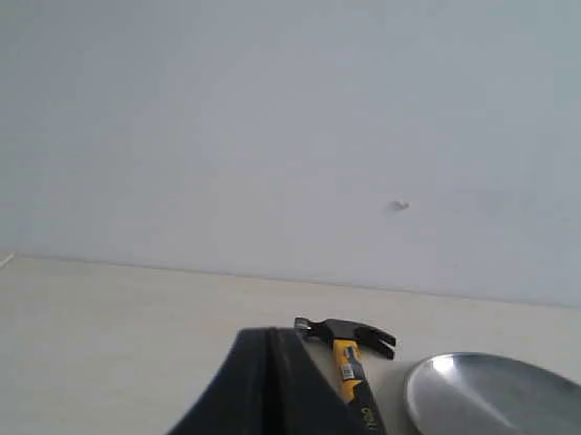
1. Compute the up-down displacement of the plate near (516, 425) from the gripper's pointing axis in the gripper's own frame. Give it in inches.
down by 9.9 inches
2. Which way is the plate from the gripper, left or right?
right
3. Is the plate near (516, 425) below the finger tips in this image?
yes
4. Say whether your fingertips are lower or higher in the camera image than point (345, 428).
higher
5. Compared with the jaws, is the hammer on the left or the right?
right
